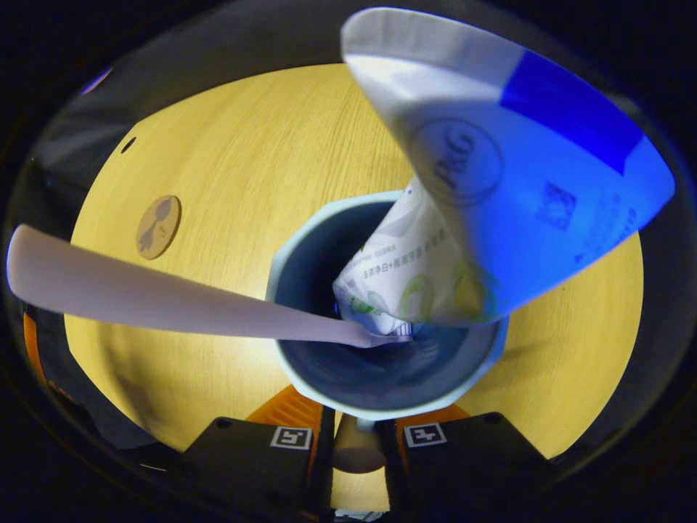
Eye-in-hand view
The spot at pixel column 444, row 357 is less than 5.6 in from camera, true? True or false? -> true
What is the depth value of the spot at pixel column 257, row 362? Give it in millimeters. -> 162 mm
